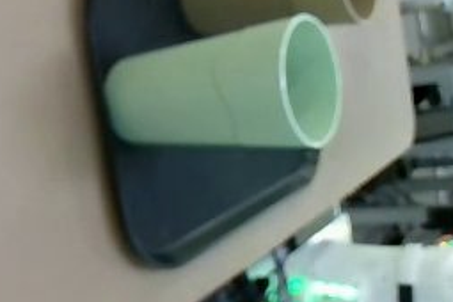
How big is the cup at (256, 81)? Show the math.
Real span ≈ 17.2 cm
Edge pixels: (105, 81), (340, 81)
Span in the image = 340 - 105 = 235 px
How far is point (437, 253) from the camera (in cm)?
94.0
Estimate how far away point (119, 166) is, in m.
0.483
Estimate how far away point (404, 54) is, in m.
1.092
